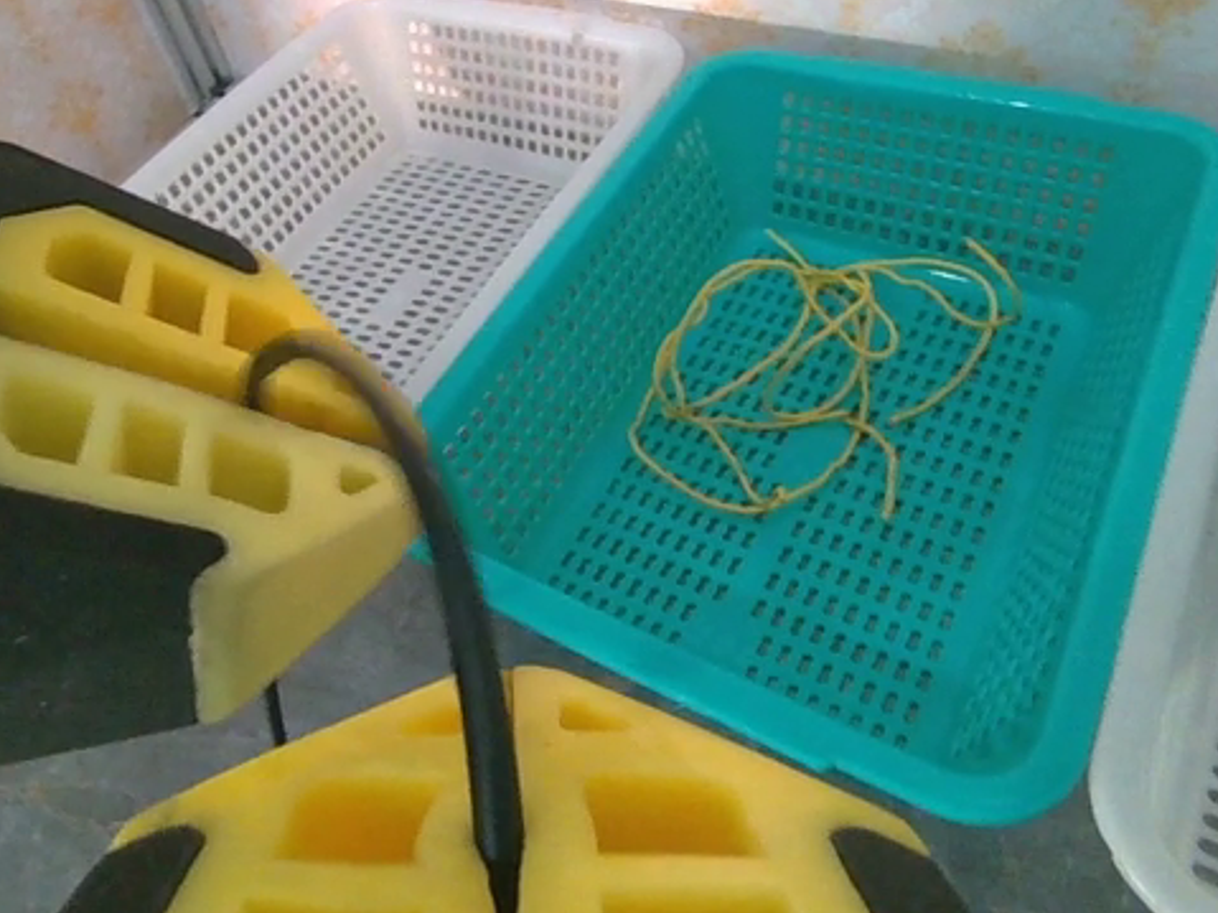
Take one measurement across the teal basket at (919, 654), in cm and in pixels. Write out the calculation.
True size: about 25.9 cm
Opposite edges: (495, 317), (1152, 491)
Apparent size = sqrt((1152 - 495)^2 + (491 - 317)^2) = 680 px
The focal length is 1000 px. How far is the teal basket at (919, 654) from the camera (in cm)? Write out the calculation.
Distance = focal length * true size / apparent size = 1000 * 25.9 / 680 = 38.1 cm
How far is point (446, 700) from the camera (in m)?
0.08
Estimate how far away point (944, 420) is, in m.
0.49
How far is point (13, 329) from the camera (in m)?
0.12
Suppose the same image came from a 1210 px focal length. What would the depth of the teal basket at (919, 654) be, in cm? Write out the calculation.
Distance = focal length * true size / apparent size = 1210 * 25.9 / 680 = 46.1 cm
